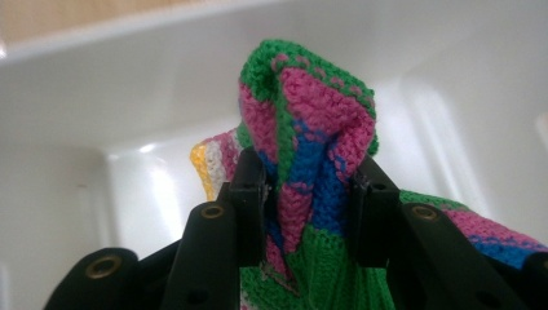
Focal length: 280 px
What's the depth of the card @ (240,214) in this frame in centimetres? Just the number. not found
Is pixel (65,120) more than 7.3cm from where the picture was taken? yes
Point to the crocheted cloth, then give the depth in centimetres. (304,97), 7.5cm
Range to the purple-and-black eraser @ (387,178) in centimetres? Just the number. not in frame
